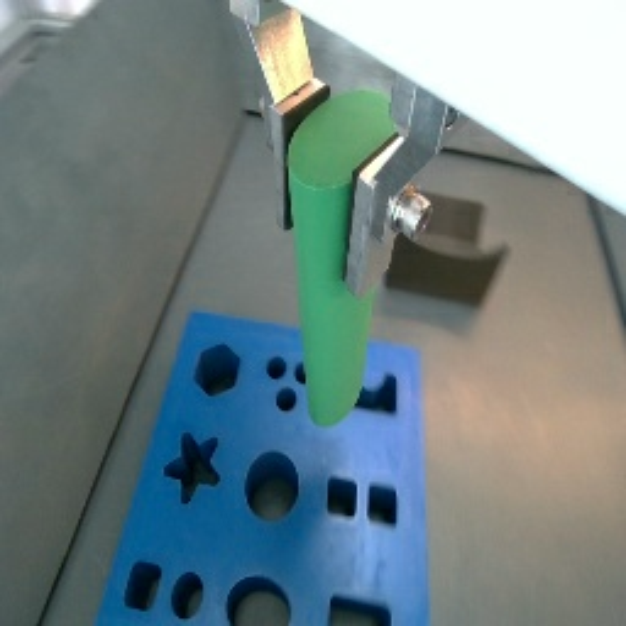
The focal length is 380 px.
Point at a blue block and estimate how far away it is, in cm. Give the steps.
Location: (235, 429)
Edges: (143, 469), (424, 469)
Span in pixels = 424 − 143 = 281 px
Real span ≈ 22.9 cm
Distance from the camera = focal length × real span ÷ span in pixels = 380 × 22.9 ÷ 281 = 31.0 cm
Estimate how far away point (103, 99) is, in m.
0.418
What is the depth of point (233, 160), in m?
0.577
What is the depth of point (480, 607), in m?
0.313
